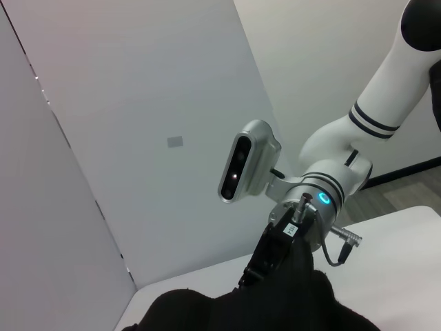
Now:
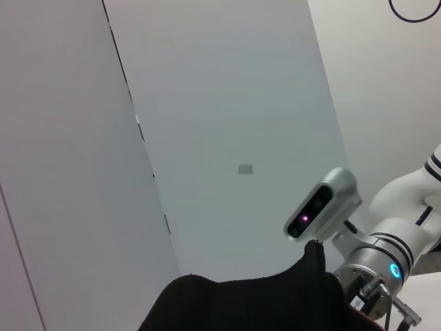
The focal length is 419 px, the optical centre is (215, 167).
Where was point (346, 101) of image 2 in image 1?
[271, 56]
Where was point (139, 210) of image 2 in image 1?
[66, 203]
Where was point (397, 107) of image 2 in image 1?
[320, 58]
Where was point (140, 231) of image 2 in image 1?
[70, 225]
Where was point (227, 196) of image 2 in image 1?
[161, 174]
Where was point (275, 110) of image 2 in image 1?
[199, 79]
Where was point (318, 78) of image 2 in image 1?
[238, 41]
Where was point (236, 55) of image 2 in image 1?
[149, 22]
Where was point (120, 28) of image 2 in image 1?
[14, 3]
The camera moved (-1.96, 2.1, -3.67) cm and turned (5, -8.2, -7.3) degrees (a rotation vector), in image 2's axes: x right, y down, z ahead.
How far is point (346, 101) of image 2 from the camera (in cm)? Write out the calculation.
Same point in image 1: (271, 56)
Lens distortion: small
With the camera's turn undone = (271, 56) rotated by (-5, 8.2, 7.3) degrees = (344, 103)
Shift in x = 344 - 346 = -2 px, too small to triangulate
Depth ≈ 235.4 cm
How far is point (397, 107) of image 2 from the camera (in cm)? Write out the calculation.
Same point in image 1: (320, 58)
Lens distortion: small
With the camera's turn undone = (320, 58) rotated by (-5, 8.2, 7.3) degrees = (395, 110)
Shift in y = 110 - 107 = 3 px, too small to triangulate
Depth ≈ 230.2 cm
